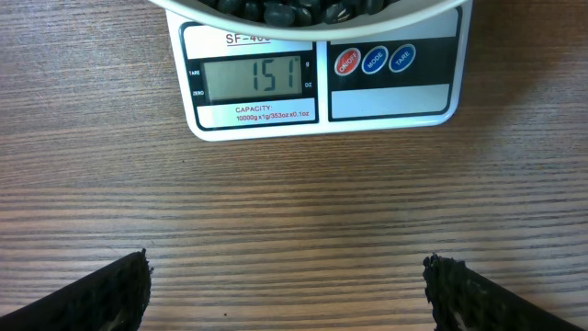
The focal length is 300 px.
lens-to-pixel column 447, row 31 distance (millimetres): 152
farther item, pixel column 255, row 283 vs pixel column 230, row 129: pixel column 255, row 283
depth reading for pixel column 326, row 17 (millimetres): 150
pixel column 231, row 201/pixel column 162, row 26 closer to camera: pixel column 162, row 26
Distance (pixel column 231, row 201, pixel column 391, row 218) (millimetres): 108
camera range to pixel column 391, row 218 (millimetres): 202
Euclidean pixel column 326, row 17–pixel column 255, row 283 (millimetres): 178
